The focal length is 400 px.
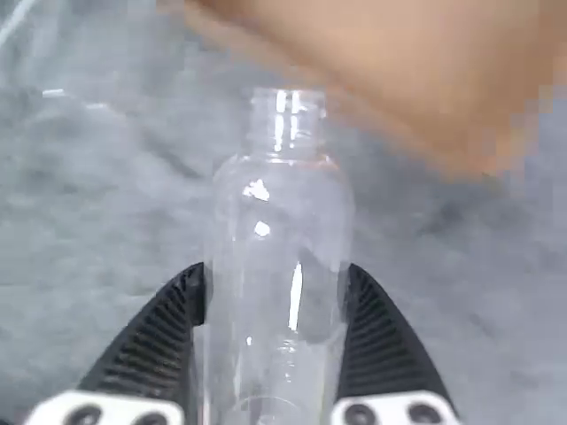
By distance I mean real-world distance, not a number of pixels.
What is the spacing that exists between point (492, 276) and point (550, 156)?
72 mm

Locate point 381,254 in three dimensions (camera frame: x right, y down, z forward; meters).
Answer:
(0.049, 0.022, 0.219)

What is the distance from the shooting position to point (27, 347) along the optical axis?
216 mm

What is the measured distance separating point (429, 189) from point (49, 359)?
22.5 cm

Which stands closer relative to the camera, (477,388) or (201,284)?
(201,284)

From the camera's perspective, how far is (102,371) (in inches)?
3.26

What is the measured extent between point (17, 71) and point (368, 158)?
17.7 centimetres

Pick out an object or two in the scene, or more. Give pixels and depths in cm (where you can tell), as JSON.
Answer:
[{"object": "bottle", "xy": [279, 240]}, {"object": "tan box", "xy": [399, 62], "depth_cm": 20.3}]

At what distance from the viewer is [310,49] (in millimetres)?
200

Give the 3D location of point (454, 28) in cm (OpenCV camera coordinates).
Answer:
(8.2, -9.3, 20.1)

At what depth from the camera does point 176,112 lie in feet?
0.658

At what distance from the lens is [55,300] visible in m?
0.212

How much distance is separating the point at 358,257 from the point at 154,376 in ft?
0.489

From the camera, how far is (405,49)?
0.663ft

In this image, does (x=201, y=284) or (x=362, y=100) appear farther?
(x=362, y=100)

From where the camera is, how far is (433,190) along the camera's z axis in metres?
0.213

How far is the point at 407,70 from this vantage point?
20.4cm
